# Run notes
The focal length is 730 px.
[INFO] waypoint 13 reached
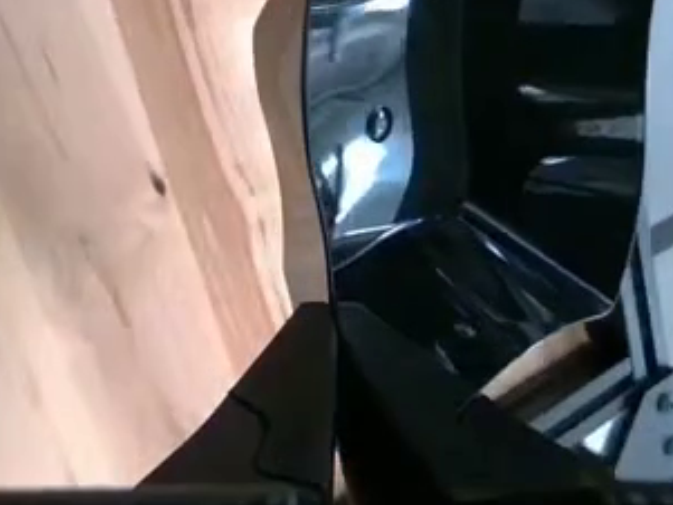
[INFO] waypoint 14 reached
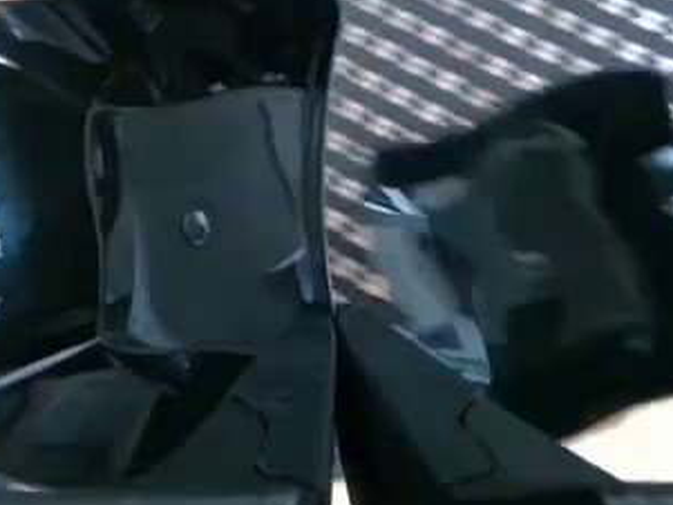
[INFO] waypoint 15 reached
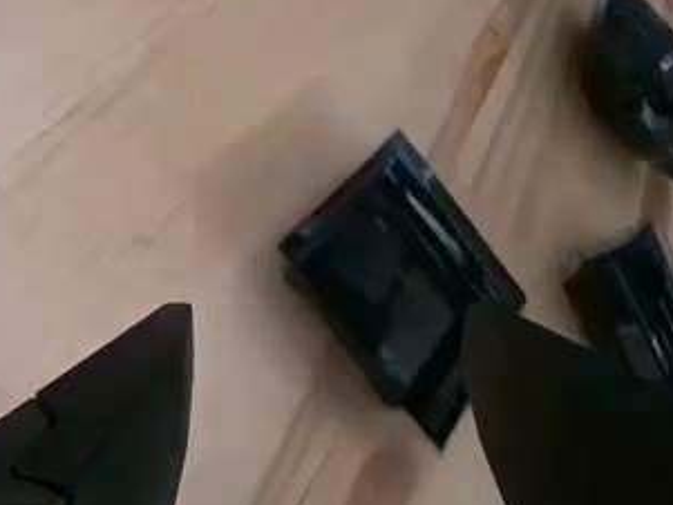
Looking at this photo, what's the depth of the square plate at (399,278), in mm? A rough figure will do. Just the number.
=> 187
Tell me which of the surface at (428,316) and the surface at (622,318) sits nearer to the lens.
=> surface at (428,316)
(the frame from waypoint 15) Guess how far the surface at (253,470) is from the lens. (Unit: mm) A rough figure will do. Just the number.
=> 158
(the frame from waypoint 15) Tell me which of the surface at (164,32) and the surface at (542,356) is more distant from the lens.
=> surface at (164,32)
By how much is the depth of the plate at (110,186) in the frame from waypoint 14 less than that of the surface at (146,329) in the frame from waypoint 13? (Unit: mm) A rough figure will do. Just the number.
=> 76
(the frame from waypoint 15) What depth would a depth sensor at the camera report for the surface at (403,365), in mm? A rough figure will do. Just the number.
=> 178
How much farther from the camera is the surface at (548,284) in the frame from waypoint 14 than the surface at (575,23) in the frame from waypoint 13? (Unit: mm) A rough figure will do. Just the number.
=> 81
